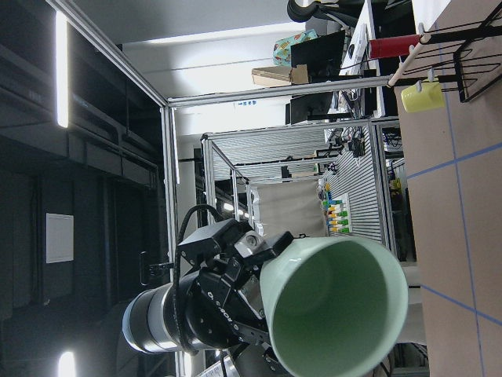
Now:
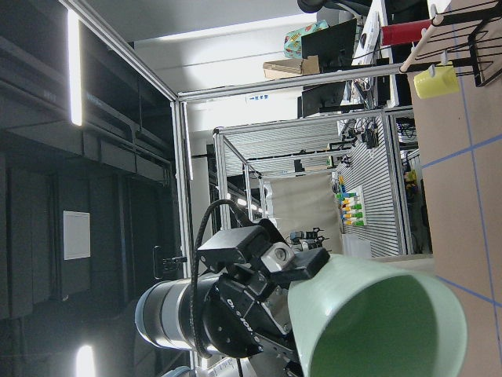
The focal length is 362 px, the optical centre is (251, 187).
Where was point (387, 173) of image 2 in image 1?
[373, 182]
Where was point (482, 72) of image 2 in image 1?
[467, 89]
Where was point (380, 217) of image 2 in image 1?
[365, 224]
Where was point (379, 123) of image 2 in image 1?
[365, 133]
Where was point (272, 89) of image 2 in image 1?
[261, 98]
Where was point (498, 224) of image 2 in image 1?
[480, 235]
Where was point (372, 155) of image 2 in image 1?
[358, 164]
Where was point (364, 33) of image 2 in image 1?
[352, 44]
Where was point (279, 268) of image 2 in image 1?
moved
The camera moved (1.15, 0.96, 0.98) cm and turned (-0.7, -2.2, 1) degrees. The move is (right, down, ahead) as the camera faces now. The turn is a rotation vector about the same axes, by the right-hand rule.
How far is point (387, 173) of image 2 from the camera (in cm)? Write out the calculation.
Same point in image 1: (373, 182)
Lens distortion: small
Without the rotation = (373, 182) rotated by (0.7, 2.2, -1) degrees = (389, 175)
Shift in x = 389 − 387 = 2 px, too small to triangulate
Depth by eye ≈ 196.2 cm
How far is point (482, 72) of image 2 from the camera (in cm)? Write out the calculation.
Same point in image 1: (467, 89)
Lens distortion: small
Without the rotation = (467, 89) rotated by (0.7, 2.2, -1) degrees = (485, 78)
Shift in y = 78 − 72 = 6 px, too small to triangulate
Depth by eye ≈ 84.9 cm
